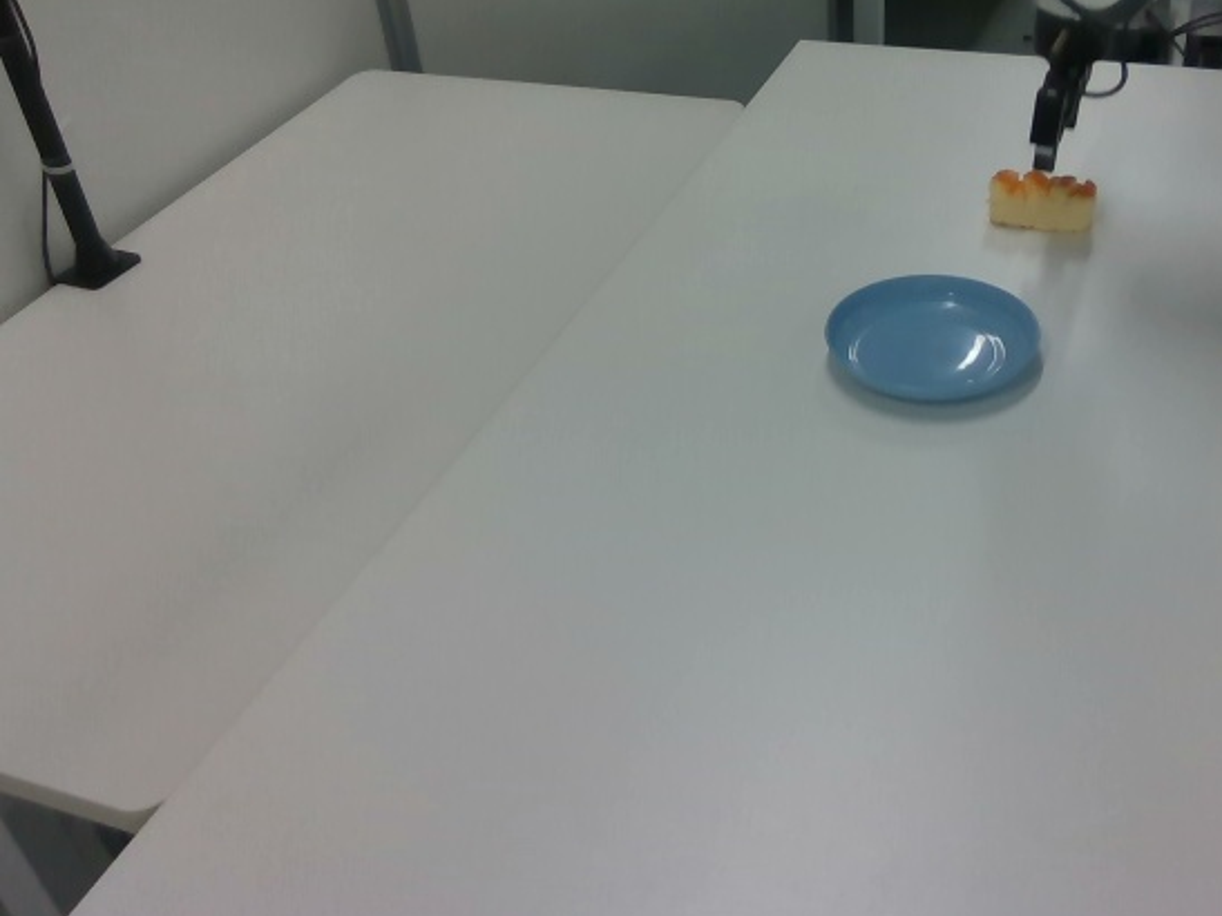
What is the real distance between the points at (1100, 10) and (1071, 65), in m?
0.177
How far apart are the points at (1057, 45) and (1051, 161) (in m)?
0.125
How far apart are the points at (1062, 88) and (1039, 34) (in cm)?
5.7
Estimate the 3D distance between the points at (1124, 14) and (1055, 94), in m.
0.178
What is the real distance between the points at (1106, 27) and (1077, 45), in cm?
3.2
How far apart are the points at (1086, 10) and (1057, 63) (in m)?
0.171
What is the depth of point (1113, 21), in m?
1.170
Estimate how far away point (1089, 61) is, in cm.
133.1
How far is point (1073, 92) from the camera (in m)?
1.364
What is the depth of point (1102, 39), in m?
1.320
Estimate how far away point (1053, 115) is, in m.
1.340
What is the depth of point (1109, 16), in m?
1.162
